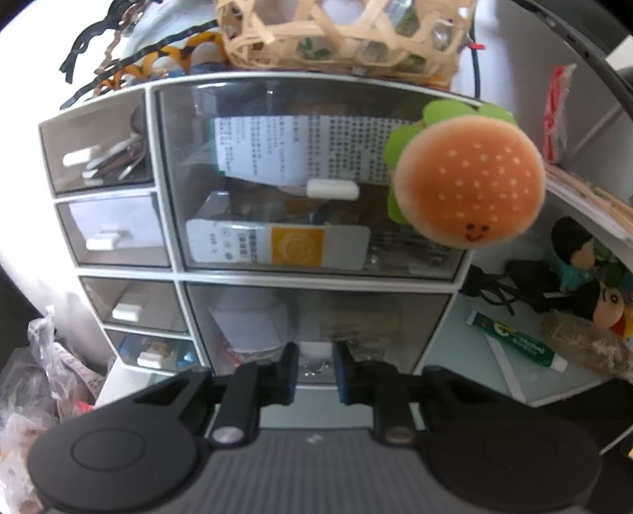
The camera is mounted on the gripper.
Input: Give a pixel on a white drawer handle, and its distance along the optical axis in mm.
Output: x=316, y=346, 162 mm
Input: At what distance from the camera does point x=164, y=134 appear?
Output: Relative to the camera, point x=164, y=134 sits at a depth of 94 mm.
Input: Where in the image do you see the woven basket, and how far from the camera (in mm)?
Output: x=340, y=35, 58 mm
